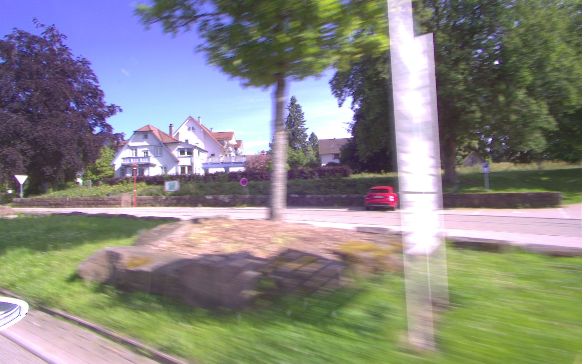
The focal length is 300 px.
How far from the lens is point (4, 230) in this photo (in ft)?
24.2

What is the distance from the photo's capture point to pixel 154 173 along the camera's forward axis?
44.2m

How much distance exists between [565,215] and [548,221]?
2915mm

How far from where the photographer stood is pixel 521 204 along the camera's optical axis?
1805 centimetres

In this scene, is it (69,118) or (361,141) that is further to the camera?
(69,118)

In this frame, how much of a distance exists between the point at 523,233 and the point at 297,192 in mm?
17854

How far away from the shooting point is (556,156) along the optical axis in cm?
3759

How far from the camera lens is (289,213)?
651 inches

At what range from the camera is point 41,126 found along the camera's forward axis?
2771 centimetres

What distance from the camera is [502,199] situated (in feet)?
61.1

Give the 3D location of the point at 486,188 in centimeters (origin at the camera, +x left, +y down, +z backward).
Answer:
(-1393, 5, -2128)

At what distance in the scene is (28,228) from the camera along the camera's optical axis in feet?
25.0

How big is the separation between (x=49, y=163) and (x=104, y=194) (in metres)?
7.62

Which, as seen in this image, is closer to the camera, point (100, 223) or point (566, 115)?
point (100, 223)

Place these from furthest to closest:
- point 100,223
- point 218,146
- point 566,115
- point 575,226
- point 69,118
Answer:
point 218,146 → point 69,118 → point 566,115 → point 575,226 → point 100,223

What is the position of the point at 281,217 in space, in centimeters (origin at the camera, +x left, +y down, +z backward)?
(20, 54, -563)

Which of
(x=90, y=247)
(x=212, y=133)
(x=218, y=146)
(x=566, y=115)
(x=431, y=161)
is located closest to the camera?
(x=431, y=161)

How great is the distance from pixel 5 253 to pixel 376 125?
73.8 feet

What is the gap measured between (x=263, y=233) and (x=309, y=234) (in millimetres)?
720

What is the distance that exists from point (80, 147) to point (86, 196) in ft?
26.2

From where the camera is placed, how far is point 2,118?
2603 centimetres

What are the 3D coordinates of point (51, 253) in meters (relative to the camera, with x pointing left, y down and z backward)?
(4.36, 1.15, -5.40)
